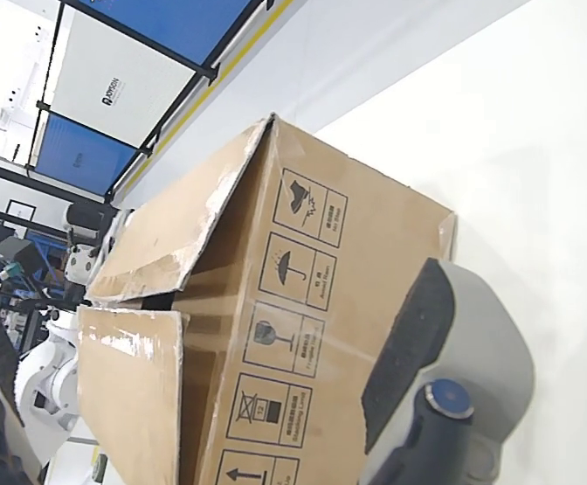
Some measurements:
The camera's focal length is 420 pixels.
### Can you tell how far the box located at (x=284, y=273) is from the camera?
9.4 inches.

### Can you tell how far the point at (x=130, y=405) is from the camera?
10.3 inches.

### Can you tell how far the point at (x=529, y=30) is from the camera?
12.8 inches.

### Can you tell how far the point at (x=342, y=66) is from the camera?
70.2 inches.

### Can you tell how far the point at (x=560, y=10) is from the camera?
12.2 inches.

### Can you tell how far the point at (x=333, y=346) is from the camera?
10.1 inches.

